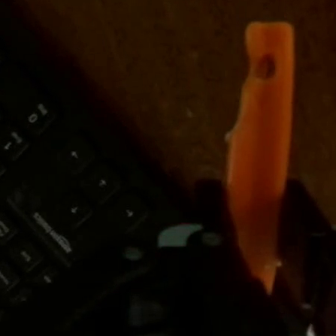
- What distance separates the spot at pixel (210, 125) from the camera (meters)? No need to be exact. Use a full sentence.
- The z-distance from the camera to the spot at pixel (210, 125) is 0.27 m.
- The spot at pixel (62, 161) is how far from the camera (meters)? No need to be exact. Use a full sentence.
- Looking through the camera, the spot at pixel (62, 161) is about 0.27 m away.
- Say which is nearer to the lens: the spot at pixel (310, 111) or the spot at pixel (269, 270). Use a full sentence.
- The nearer to the camera, of the spot at pixel (310, 111) and the spot at pixel (269, 270), is the spot at pixel (269, 270).
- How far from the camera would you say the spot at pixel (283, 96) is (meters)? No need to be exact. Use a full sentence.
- In this image, the depth of the spot at pixel (283, 96) is roughly 0.15 m.
